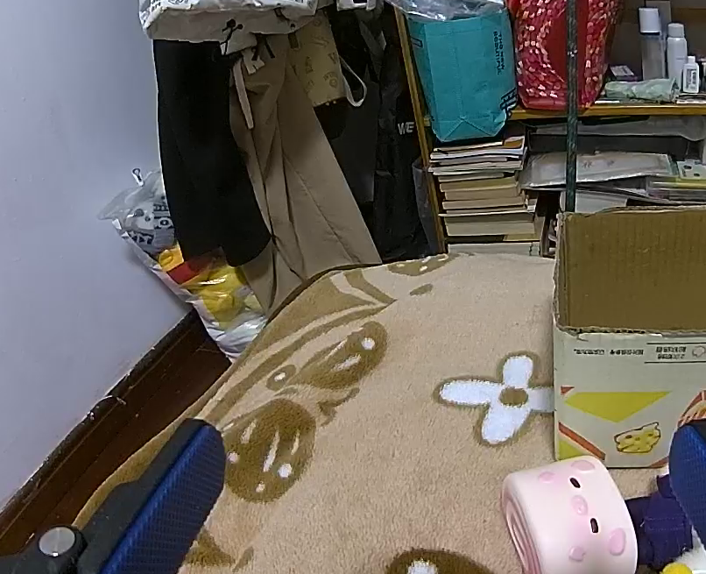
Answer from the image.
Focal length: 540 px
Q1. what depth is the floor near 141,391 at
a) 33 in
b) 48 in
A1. b

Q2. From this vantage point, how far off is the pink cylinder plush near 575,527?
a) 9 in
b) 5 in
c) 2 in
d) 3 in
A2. a

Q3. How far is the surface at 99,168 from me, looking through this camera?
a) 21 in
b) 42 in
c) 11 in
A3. b

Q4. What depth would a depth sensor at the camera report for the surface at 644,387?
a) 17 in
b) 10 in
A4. b

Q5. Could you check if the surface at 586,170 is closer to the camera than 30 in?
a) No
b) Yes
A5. a

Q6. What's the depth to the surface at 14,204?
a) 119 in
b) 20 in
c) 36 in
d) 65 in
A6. c

